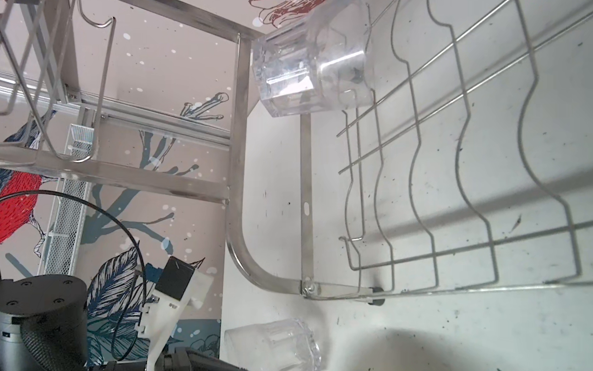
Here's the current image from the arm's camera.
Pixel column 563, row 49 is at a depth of 8 in.
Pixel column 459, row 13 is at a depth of 11 in.
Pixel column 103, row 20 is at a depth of 22 in.
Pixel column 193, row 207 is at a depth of 31 in.
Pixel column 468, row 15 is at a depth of 10 in.
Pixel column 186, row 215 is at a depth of 31 in.
